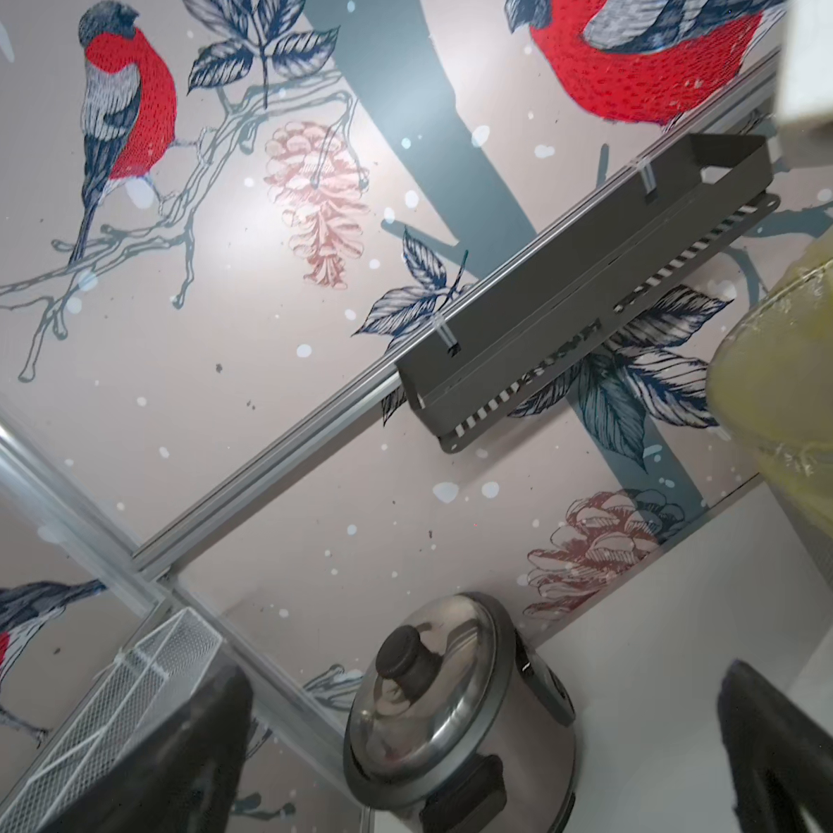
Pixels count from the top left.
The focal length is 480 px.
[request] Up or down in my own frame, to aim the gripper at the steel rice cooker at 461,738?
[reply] down
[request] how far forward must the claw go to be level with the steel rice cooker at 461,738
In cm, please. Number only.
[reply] 17.9
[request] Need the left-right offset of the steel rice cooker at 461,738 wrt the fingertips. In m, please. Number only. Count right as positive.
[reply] -0.015
